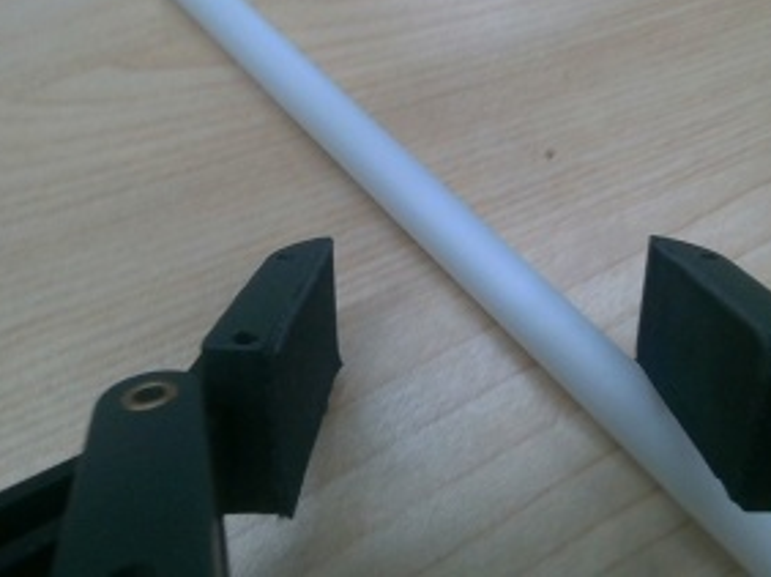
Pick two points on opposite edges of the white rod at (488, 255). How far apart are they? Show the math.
Physical size ~ 1.1 cm
Edge pixels: (463, 283), (502, 240)
Size in the image = sqrt((502 - 463)**2 + (283 - 240)**2) = 58 px
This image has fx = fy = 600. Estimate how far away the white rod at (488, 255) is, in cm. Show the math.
Distance = focal length * physical size / size in the image = 600 * 1.1 / 58 = 11.4 cm
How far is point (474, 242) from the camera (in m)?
0.115
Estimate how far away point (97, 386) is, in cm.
11.1
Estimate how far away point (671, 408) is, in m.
0.087
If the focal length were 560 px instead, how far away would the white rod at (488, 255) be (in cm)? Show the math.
Distance = focal length * physical size / size in the image = 560 * 1.1 / 58 = 10.6 cm
